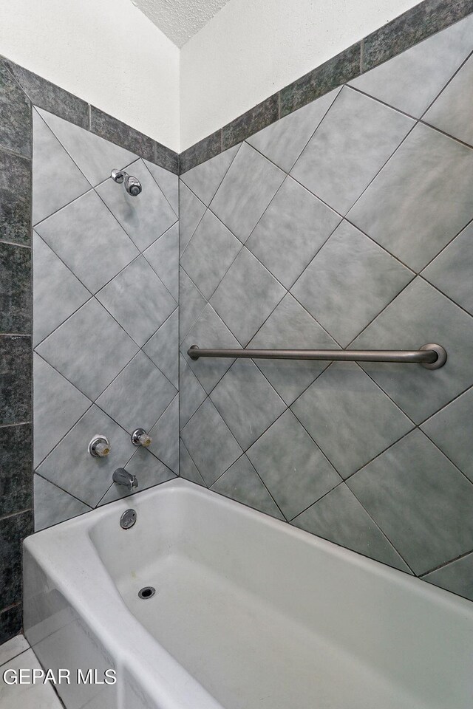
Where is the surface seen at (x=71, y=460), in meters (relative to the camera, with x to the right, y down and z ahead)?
(-0.56, 0.36, 1.12)

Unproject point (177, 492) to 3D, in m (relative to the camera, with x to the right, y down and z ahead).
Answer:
(-0.25, 0.58, 1.39)

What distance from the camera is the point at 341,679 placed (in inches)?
34.3

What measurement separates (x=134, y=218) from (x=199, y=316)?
454 mm

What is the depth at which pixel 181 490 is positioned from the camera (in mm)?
1389

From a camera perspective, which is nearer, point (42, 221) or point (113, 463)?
point (42, 221)

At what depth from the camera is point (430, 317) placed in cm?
82

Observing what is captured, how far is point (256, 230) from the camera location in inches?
45.9

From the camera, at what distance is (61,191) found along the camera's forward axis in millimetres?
1079

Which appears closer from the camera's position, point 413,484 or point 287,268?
point 413,484

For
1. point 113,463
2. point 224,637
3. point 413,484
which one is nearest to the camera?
point 413,484

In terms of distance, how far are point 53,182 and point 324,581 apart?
1.49m

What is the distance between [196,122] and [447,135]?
1009 millimetres

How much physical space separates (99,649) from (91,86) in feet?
5.34

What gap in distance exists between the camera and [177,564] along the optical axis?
1315 millimetres

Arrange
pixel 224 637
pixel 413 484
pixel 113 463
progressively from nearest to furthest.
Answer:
pixel 413 484 < pixel 224 637 < pixel 113 463

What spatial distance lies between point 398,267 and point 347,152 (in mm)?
372

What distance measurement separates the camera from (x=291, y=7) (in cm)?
107

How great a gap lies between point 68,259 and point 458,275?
1134 mm

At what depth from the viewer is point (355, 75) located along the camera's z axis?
3.05ft

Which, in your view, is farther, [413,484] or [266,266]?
[266,266]

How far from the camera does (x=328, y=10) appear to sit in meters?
0.98

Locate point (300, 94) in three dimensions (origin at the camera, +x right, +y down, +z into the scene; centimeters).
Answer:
(20, -82, 105)
